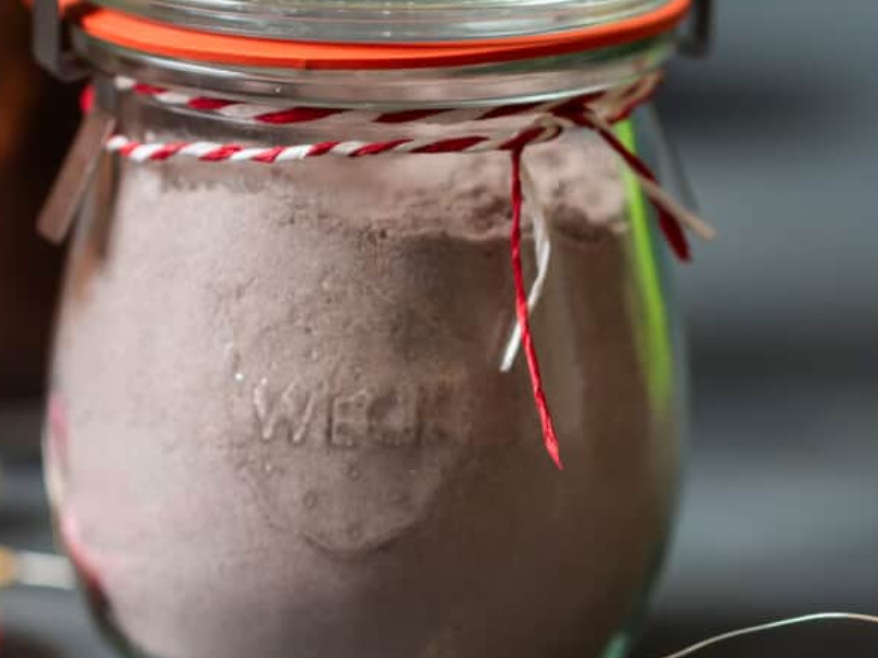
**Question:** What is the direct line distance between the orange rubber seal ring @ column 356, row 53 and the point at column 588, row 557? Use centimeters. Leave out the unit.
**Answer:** 6.4

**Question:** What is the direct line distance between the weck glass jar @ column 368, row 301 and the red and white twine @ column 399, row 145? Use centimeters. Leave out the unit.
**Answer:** 1.7

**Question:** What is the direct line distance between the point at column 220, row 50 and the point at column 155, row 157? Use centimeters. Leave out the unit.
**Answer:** 2.0

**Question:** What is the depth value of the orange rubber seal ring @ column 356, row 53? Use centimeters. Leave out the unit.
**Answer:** 32.1

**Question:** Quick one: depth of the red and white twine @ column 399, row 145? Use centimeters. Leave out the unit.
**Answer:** 32.6

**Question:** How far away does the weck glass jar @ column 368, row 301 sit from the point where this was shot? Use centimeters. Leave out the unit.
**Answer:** 32.7

